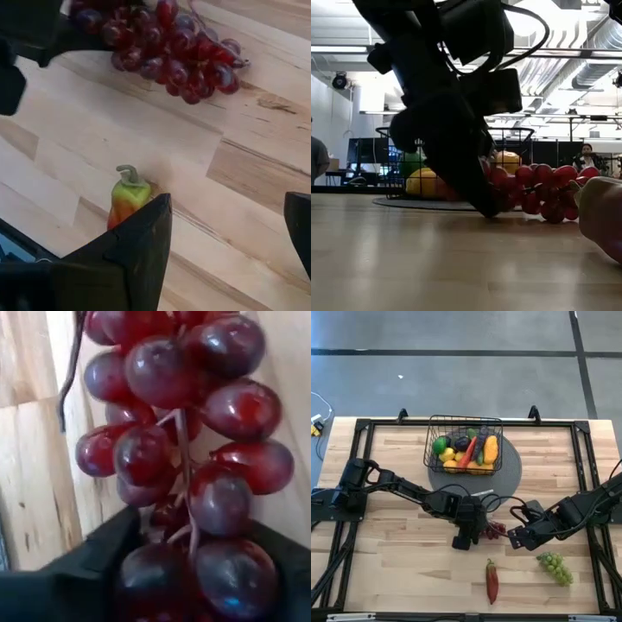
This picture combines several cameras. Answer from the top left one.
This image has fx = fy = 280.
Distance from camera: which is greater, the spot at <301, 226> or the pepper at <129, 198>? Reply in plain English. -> Given the spot at <301, 226> and the pepper at <129, 198>, the farther one from the lens is the pepper at <129, 198>.
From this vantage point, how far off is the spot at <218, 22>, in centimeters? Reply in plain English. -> From the viewpoint of this photo, the spot at <218, 22> is 21.5 centimeters away.
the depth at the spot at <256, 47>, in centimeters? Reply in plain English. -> The spot at <256, 47> has a depth from the camera of 20.4 centimeters.
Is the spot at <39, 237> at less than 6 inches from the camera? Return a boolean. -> false
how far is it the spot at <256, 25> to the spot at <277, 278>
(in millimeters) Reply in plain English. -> Straight-line distance, the spot at <256, 25> to the spot at <277, 278>: 212 millimeters.
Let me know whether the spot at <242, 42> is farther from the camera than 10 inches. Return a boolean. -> false
